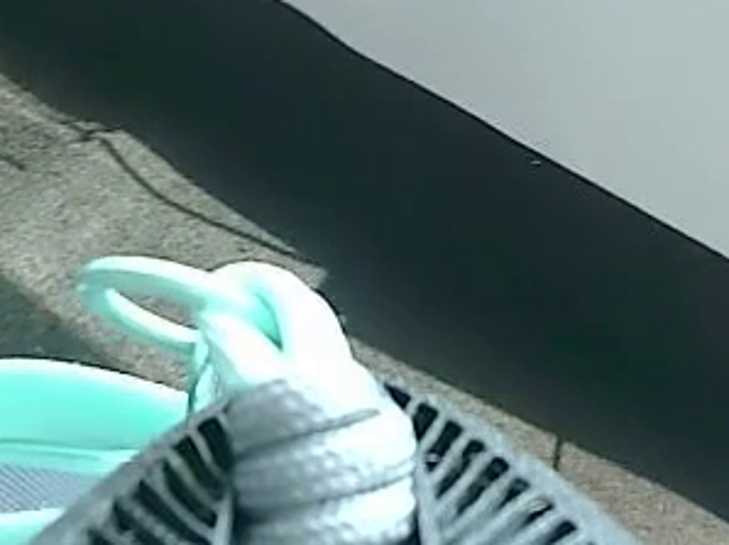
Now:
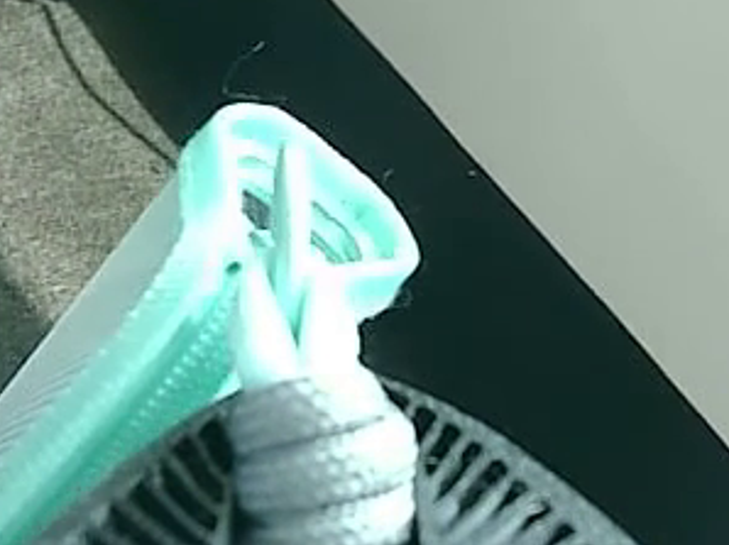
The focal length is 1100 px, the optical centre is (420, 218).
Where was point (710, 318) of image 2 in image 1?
out of view
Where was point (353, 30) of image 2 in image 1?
[382, 70]
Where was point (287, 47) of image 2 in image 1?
[327, 104]
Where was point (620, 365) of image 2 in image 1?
out of view
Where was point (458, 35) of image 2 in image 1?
[473, 38]
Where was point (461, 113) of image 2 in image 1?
[502, 109]
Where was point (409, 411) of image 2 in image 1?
on the gripper
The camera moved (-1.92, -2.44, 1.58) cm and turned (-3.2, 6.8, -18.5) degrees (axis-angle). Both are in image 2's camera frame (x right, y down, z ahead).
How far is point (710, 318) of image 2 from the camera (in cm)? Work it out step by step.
In image 1: out of view, so can't triangulate
Depth by eye ≈ 41.2 cm
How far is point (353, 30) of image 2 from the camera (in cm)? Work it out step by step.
In image 1: (382, 70)
Lens distortion: small
With the camera's turn undone = (382, 70) rotated by (3.2, -6.8, 18.5) degrees = (312, -19)
Disparity in y = -19 − 30 = -49 px
Pixels from centre = -19 − 218 = -237 px
Depth = (focal length × move down − pixels from centre × move ahead) / disparity = (1100 × (-2.44) − (-237) × 1.58) / (-49) = (-2684 − (-374.46)) / (-49) = -2309.54 / (-49) = 47.1 cm
